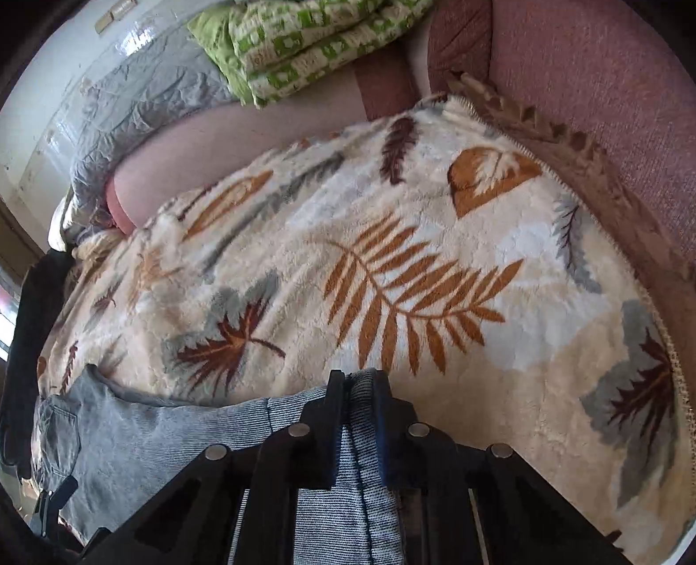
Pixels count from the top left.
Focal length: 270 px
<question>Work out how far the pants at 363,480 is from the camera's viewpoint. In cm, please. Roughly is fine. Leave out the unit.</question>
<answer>10</answer>
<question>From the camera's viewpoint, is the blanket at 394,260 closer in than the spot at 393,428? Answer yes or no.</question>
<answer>no</answer>
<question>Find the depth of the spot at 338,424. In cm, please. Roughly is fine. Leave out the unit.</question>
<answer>8</answer>
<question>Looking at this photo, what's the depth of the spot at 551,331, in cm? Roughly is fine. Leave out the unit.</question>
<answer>14</answer>
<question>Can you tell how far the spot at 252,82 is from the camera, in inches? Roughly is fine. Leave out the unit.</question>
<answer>13</answer>
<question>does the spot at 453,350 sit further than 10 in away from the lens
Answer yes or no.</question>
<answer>no</answer>
